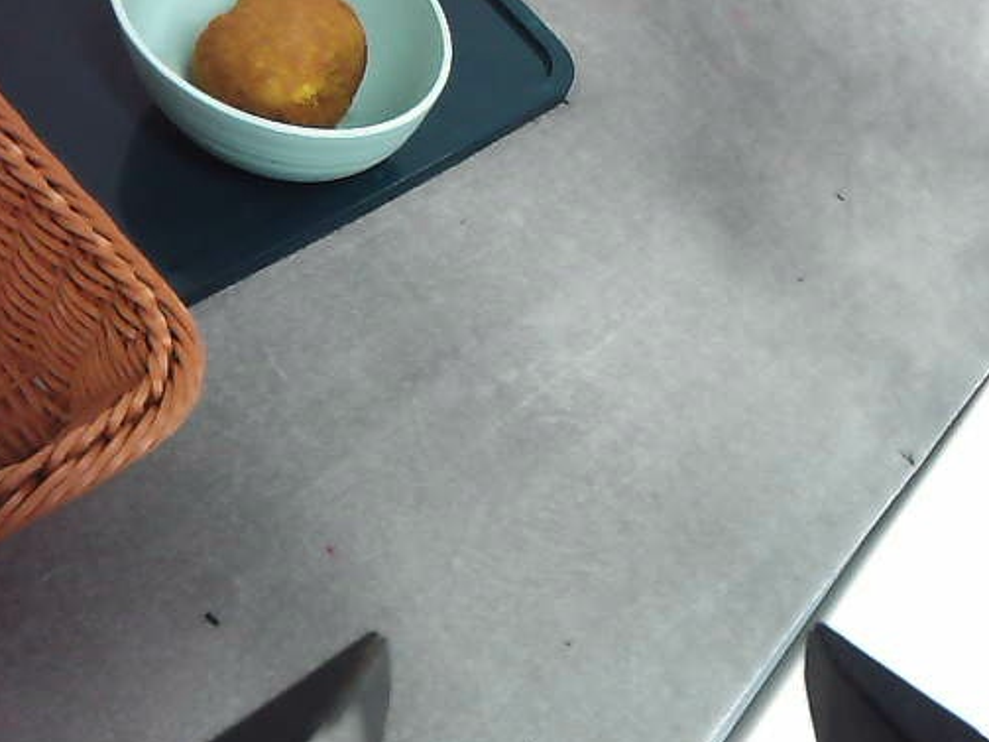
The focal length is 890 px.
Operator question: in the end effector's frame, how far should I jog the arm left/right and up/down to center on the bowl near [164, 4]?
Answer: left: 6.6 in, up: 4.2 in
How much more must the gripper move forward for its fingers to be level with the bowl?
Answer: 10.8 in
